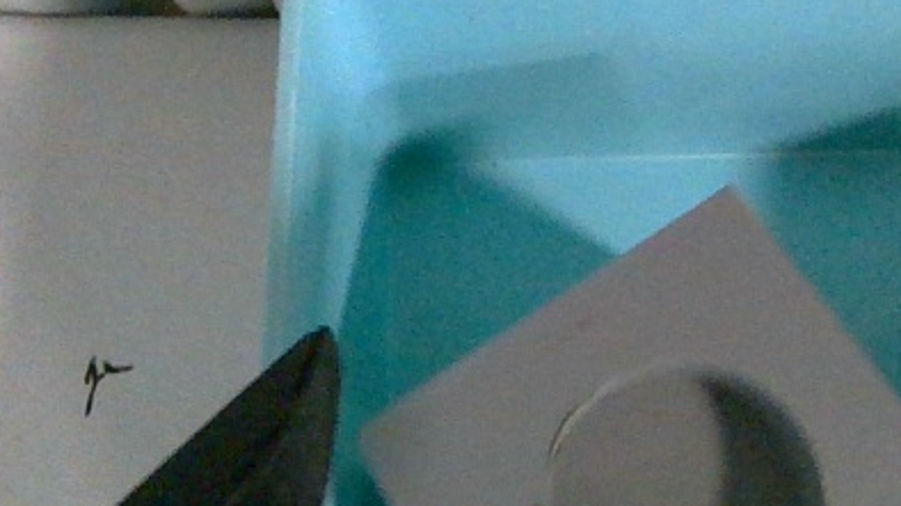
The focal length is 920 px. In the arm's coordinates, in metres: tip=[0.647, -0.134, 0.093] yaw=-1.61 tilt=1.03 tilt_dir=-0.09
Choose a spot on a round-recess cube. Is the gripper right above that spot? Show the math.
Round-recess cube: pixel (739, 296)
Spot straight below the gripper: (558, 463)
Error right in the image: about 0.036 m
Error up in the image: about 0.032 m
Image right, in the arm's axes = (cos(yaw), sin(yaw)) = (cos(-1.61), sin(-1.61)) = (-0.039, -0.999)
Image up, in the arm's axes = (-sin(yaw), cos(yaw)) = (0.999, -0.039)
Move = error right * image right + error up * image up = 0.036 * (-0.039, -0.999) + 0.032 * (0.999, -0.039) = (0.031, -0.037) m
Target = tip + move = (0.647, -0.134) + (0.031, -0.037) = (0.678, -0.171) m
Distance to move = sqrt(0.031^2 + (-0.037)^2) = 0.048 m
Lined up (within 0.02 m)? 0.048 >= 0.02, so no
